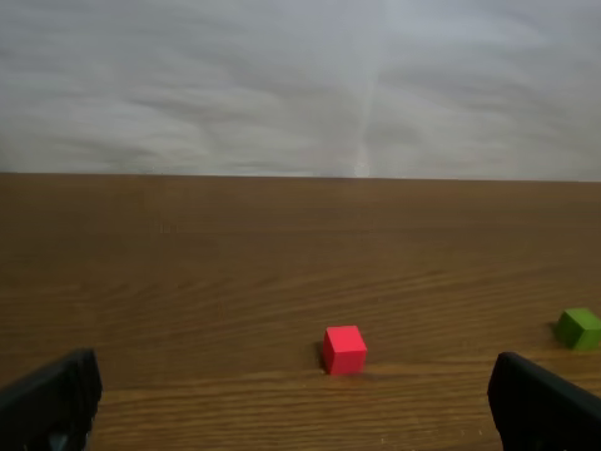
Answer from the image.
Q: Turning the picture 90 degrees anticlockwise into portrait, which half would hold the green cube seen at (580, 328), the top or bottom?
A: top
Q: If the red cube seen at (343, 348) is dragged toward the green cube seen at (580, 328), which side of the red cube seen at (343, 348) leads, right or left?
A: right
